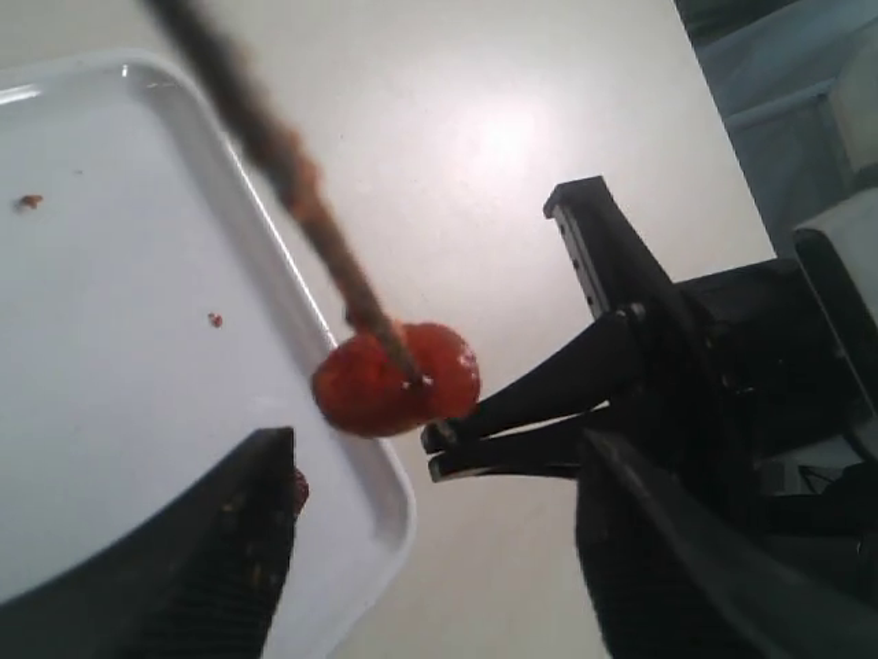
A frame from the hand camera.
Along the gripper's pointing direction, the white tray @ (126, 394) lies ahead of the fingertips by 0.127 m.
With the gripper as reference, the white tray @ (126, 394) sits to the left.
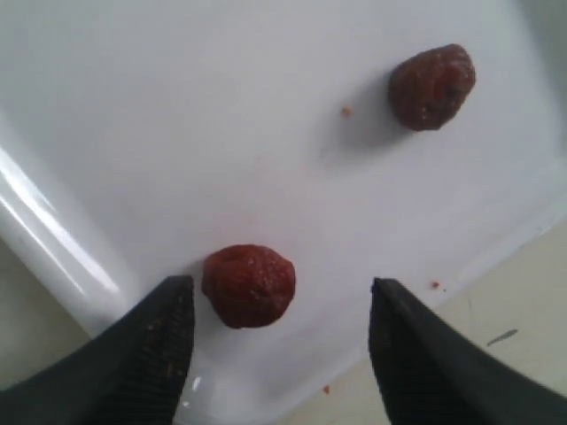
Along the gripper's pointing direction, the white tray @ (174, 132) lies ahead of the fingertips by 0.031 m.
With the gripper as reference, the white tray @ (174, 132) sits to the left.
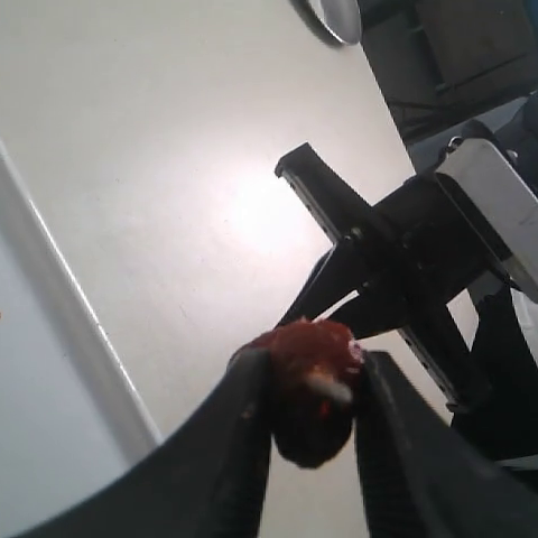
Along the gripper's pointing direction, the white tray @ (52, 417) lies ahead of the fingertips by 0.131 m.
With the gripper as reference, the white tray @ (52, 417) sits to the left.
